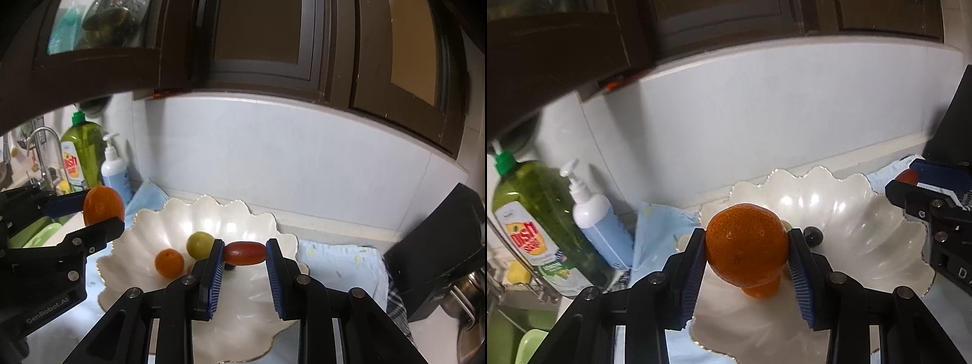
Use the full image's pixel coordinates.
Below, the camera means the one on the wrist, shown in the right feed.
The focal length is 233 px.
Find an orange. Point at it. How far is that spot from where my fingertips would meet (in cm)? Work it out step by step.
Where the fingertips would meet: pixel (746, 235), depth ≈ 13.1 cm
Orange: pixel (746, 245), depth ≈ 10.2 cm
Ahead = object depth − fingertip depth = 10.2 − 13.1 = -2.9 cm
Right of the fingertips ≈ 0.0 cm
Down from the fingertips ≈ -0.3 cm
Straight-line distance = √(ahead² + right² + down²) = √((-2.9)² + 0.0² + (-0.3)²) = 2.9 cm
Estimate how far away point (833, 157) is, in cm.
37.3
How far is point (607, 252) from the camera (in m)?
0.28
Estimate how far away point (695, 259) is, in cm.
9.2
